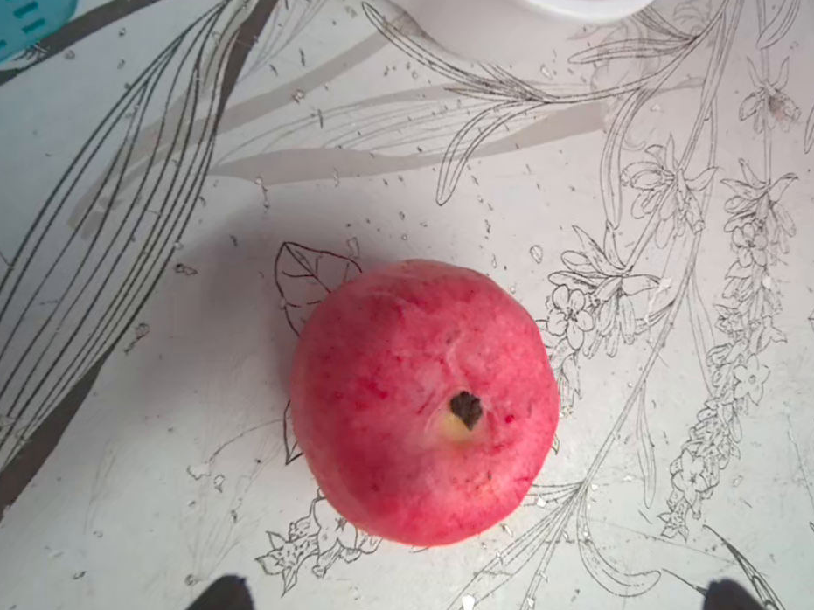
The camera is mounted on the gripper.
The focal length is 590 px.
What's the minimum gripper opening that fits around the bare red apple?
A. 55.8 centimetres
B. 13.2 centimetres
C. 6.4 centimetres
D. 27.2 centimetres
C. 6.4 centimetres

